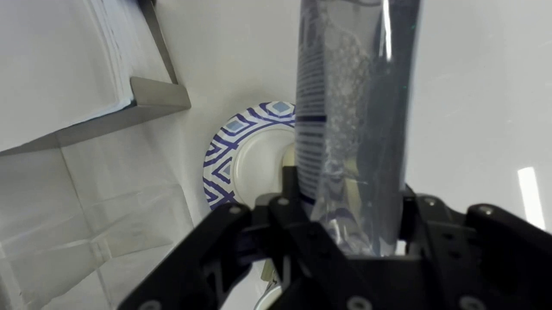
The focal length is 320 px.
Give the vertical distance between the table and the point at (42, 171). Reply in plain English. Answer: Its height is 0.029 m.
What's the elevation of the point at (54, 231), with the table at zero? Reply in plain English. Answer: Its height is 0.042 m.
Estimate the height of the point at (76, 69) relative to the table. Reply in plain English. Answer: It's 0.129 m up.
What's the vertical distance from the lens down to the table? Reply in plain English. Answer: The camera is at 0.345 m.
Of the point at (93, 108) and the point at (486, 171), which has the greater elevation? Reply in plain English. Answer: It's the point at (93, 108).
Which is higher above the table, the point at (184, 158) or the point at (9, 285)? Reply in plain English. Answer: It's the point at (9, 285).
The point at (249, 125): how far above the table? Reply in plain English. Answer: Its height is 0.026 m.
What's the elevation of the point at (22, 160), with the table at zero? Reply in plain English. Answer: It's 0.046 m up.
